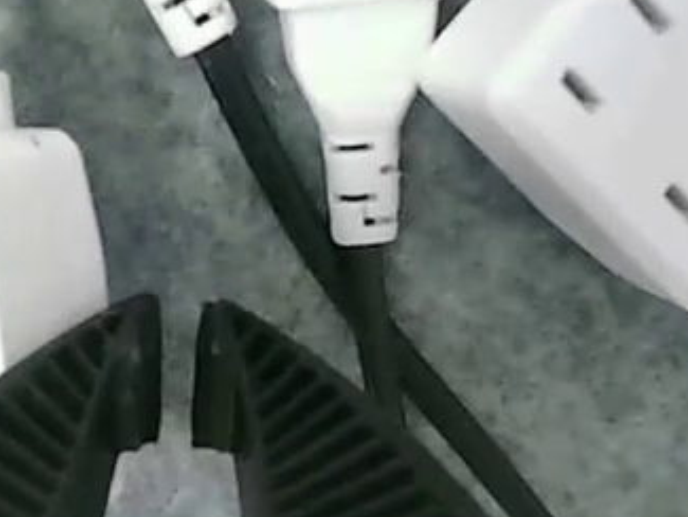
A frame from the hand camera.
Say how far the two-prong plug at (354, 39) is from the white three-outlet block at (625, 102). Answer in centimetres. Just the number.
3.4

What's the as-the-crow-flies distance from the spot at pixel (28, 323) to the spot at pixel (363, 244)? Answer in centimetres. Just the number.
4.9

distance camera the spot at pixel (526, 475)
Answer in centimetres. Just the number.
16.2

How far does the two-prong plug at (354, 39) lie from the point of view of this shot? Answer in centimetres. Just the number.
12.8

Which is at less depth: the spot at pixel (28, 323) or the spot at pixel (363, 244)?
spot at pixel (28, 323)

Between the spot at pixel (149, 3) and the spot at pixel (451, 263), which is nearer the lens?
spot at pixel (149, 3)

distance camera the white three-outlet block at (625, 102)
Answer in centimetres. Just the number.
12.2

